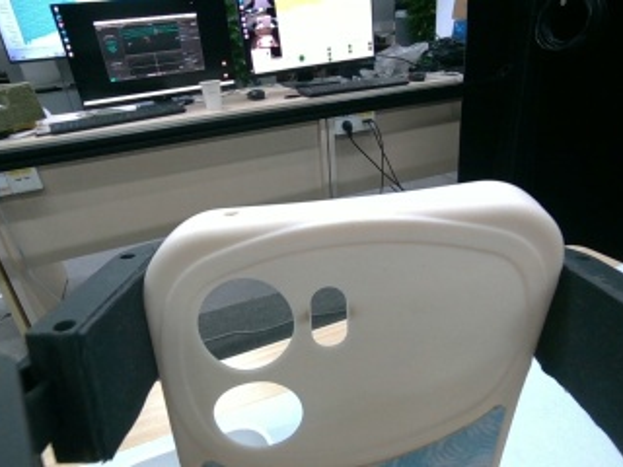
Q: In this picture, how far from the camera is the spot at pixel (250, 197), in centimetres?
A: Roughly 167.9 cm.
Q: The spot at pixel (170, 230) or the spot at pixel (509, 211), farther from camera?
A: The spot at pixel (170, 230) sits farther back.
Q: How much is the distance from the spot at pixel (170, 230) to the spot at pixel (250, 197), in centimetres?
A: Close to 33.2 cm.
Q: how far away is the spot at pixel (509, 211) from the spot at pixel (113, 271)
Answer in centimetres.
A: About 7.6 cm apart.
